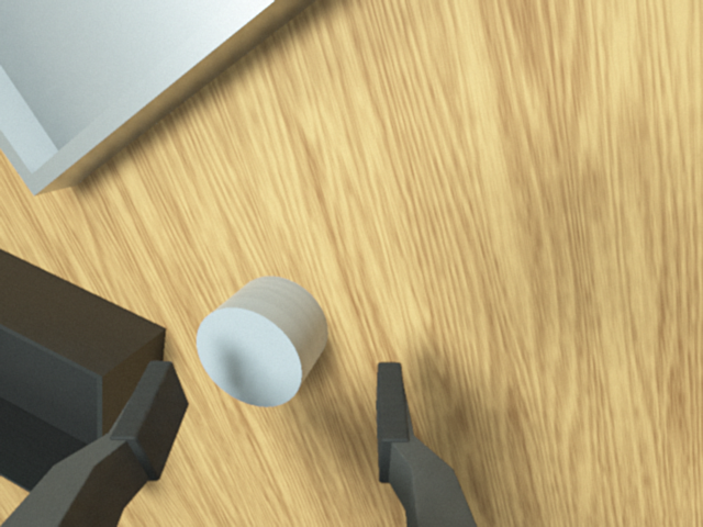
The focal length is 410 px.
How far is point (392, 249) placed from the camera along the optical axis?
0.540ft

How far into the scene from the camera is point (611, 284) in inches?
5.69

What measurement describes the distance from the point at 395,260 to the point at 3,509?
46.6 centimetres

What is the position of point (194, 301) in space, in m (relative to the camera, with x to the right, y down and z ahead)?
(-0.079, 0.019, 0.208)

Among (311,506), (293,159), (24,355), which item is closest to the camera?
(293,159)

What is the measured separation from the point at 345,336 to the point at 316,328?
0.017 meters

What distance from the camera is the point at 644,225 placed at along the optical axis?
13.4cm

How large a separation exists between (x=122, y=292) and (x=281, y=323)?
11.4 centimetres

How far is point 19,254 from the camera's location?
23.5 cm

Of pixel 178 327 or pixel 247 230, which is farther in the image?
pixel 178 327

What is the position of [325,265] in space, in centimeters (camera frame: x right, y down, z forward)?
(-1.1, 0.1, 17.7)

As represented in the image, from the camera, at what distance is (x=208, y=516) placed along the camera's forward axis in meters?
0.282

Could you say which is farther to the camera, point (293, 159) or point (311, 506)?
point (311, 506)

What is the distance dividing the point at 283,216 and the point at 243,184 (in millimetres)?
22

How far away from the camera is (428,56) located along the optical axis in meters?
0.134

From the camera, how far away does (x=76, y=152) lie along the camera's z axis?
16.7cm

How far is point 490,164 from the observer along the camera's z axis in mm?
141

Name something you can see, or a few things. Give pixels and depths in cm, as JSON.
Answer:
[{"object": "cylinder", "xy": [263, 340], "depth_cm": 16.3}, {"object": "tray", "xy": [53, 388], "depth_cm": 27.3}]
